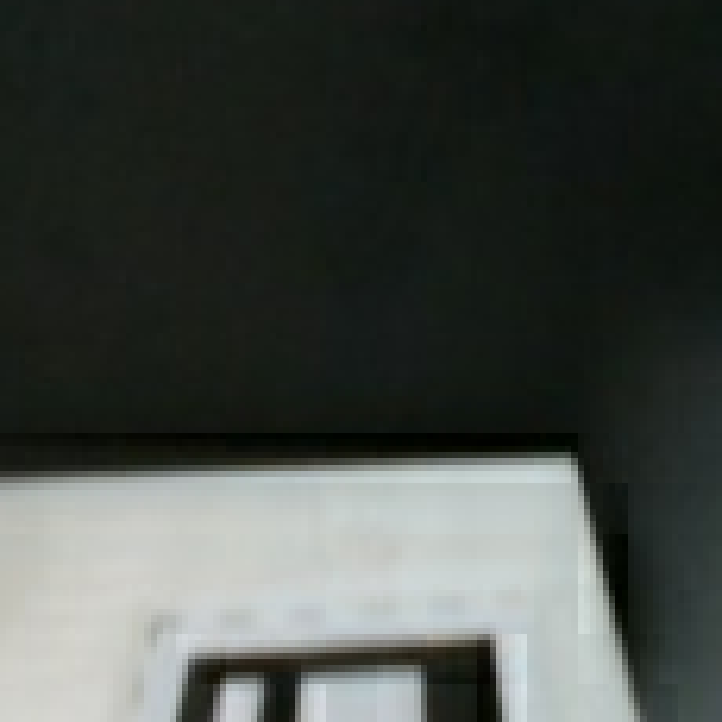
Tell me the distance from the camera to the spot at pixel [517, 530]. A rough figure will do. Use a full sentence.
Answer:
From where the picture was taken, the spot at pixel [517, 530] is about 78 mm away.
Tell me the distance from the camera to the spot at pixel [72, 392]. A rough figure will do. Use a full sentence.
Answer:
From where the picture was taken, the spot at pixel [72, 392] is about 83 mm away.
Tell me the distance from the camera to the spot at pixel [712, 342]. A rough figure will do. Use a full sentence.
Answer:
From where the picture was taken, the spot at pixel [712, 342] is about 81 mm away.
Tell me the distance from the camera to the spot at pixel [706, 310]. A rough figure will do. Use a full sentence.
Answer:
From where the picture was taken, the spot at pixel [706, 310] is about 81 mm away.
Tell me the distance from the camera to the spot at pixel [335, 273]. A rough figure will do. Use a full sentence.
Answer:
From where the picture was taken, the spot at pixel [335, 273] is about 81 mm away.
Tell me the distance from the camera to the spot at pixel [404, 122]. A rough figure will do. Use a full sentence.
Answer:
From where the picture was taken, the spot at pixel [404, 122] is about 78 mm away.
